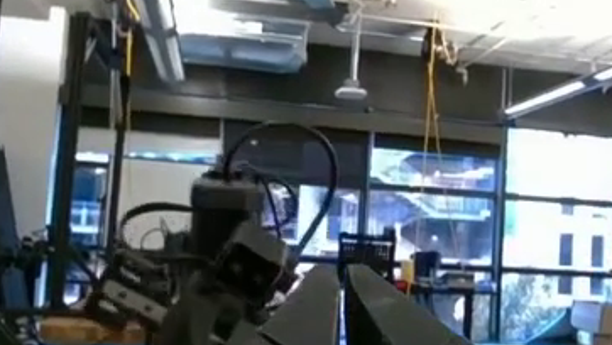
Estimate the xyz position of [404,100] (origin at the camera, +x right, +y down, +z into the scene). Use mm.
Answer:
(930, -673, 5232)

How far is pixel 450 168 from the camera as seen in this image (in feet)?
16.952

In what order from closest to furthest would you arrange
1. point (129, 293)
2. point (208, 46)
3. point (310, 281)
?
1. point (310, 281)
2. point (129, 293)
3. point (208, 46)

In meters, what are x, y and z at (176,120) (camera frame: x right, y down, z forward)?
(-1.170, -0.460, 4.969)

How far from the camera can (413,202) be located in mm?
5083

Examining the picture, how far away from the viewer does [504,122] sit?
5265 mm

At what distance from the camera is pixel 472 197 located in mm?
5151

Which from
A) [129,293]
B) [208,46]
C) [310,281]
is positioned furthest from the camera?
[208,46]

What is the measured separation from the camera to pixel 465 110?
525.6 centimetres

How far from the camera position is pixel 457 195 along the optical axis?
16.859 feet

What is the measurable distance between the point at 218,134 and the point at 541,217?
3126mm

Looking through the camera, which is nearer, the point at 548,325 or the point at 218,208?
the point at 218,208

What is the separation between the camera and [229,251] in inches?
15.90

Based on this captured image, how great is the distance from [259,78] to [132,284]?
482.7 centimetres

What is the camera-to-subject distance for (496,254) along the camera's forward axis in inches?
200.19

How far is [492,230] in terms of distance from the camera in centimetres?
511.9

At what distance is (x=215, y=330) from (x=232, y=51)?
4618mm

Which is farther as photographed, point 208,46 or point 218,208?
point 208,46

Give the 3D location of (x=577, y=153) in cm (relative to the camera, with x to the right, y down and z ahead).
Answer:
(261.9, -18.4, 531.0)

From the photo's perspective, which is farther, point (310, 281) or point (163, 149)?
point (163, 149)

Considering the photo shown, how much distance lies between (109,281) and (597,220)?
5683mm

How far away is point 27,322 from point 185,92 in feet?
11.113

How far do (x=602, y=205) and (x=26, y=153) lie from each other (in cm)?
501.9
